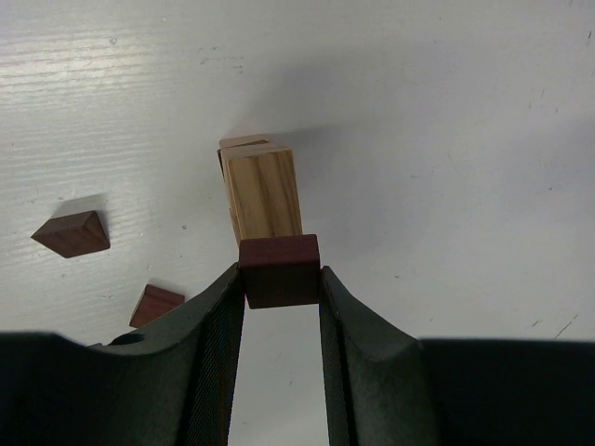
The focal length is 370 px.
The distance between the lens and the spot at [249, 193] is 0.168 m.
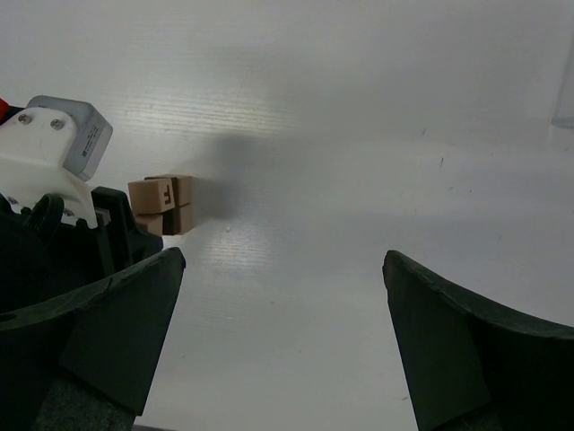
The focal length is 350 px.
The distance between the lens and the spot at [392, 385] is 0.413 m.
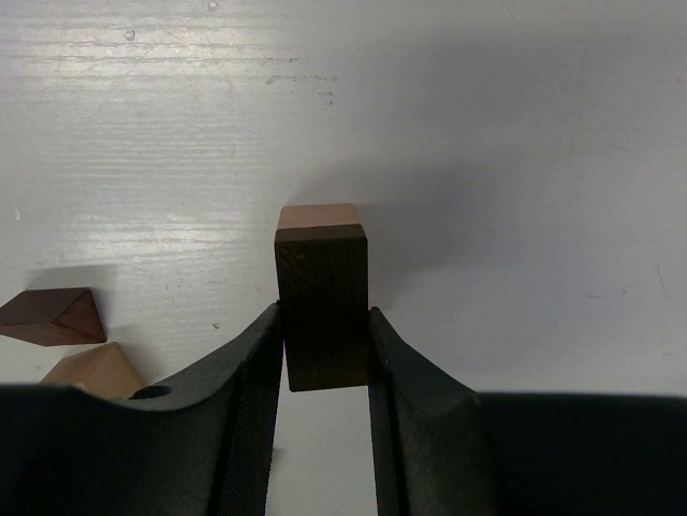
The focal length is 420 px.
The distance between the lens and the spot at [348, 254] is 0.133 m.
